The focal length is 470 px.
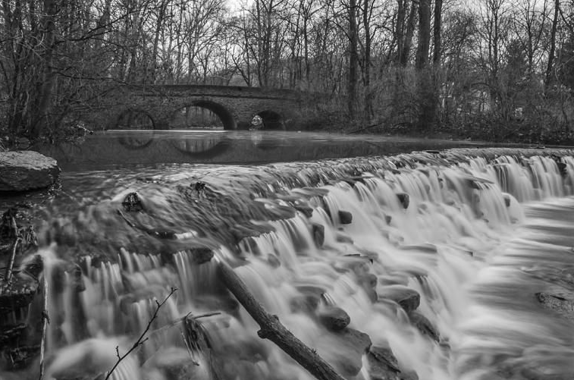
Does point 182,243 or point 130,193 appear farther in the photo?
point 130,193

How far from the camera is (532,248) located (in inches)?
251

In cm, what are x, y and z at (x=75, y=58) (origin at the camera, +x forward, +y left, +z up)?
(798, 348, 216)

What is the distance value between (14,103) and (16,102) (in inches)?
1.1

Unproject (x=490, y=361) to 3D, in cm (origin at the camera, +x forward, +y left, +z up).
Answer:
(370, -162, -136)

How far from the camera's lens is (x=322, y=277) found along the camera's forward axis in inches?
169

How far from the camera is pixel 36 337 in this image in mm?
2763

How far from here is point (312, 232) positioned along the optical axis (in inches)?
198

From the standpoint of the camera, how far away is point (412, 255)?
5.49 m

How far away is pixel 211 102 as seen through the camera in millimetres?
28765

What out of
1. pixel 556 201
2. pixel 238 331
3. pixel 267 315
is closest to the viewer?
pixel 267 315

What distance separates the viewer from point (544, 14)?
22162mm

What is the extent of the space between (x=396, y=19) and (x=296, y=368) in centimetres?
2658

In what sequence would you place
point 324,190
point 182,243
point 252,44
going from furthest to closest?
point 252,44, point 324,190, point 182,243

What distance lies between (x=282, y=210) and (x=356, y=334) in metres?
2.00

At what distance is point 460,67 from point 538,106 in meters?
3.32

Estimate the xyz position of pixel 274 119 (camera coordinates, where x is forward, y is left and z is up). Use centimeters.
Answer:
(3165, 85, 468)

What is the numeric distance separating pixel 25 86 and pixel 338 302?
658 centimetres

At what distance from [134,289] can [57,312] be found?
500 millimetres

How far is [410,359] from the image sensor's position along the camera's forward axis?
355 cm

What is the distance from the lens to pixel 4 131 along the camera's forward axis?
7.75 meters

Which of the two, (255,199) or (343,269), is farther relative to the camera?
(255,199)

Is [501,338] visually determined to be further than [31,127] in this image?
No
